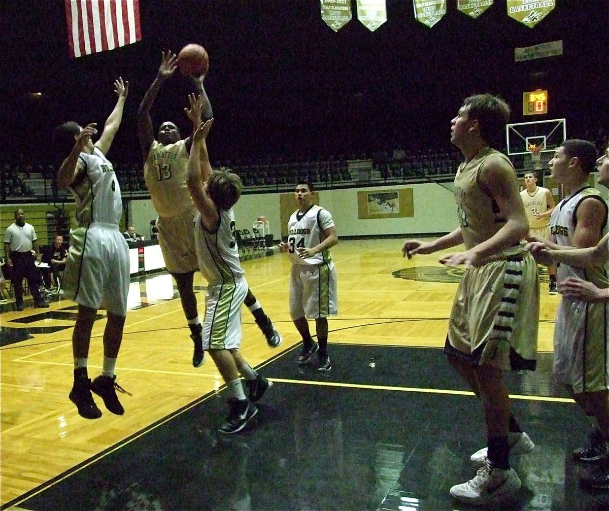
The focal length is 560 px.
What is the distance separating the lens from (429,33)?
16.6 meters

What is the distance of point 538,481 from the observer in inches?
104

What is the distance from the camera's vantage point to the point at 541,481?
2.63 m

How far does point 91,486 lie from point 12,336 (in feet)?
15.8

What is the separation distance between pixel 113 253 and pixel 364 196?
19629mm

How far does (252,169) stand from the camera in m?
22.2

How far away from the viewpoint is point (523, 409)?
3537 millimetres

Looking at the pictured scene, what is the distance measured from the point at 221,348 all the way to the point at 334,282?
1.69 m

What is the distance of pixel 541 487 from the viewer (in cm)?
257

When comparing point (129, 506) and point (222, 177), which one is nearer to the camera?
point (129, 506)

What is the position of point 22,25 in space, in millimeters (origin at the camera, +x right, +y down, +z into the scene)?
(-5309, -4331, 10438)

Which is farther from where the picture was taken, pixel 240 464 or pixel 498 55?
pixel 498 55

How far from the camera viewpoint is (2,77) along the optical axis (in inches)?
531

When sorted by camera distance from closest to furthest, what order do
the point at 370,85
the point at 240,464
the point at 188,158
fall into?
the point at 240,464 < the point at 188,158 < the point at 370,85

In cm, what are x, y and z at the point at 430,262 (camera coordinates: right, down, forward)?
(294, 17, 1292)

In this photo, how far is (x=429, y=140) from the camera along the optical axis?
22.6 m

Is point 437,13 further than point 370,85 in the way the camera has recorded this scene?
No

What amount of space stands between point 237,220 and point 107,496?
18.1 meters

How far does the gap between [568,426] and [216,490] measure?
6.71 ft

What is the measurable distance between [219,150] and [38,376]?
17536 mm

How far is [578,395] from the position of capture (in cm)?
267

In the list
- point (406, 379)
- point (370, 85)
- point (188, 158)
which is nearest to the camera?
point (188, 158)

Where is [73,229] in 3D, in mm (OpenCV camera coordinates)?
(-1301, -146, 3125)
